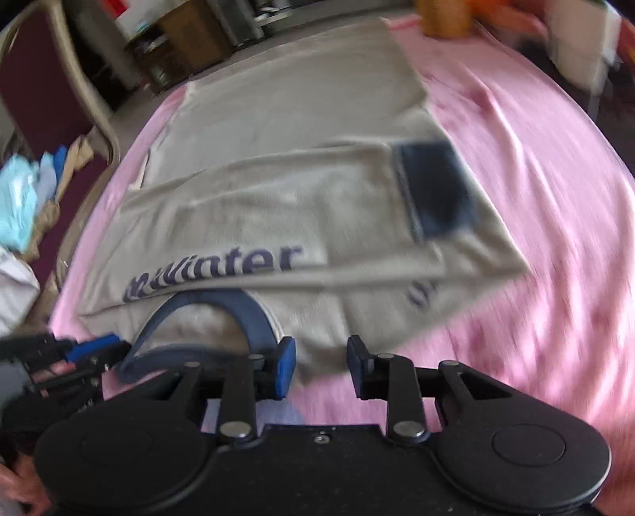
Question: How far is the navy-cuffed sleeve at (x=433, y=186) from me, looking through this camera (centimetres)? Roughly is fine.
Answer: 19

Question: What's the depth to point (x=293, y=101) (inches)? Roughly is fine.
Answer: 13

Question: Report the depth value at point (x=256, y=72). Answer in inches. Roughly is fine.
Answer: 16

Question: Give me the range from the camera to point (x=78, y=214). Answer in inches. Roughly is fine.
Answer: 15

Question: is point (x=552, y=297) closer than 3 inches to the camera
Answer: no

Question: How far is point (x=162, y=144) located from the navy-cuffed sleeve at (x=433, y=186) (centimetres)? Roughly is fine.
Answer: 42

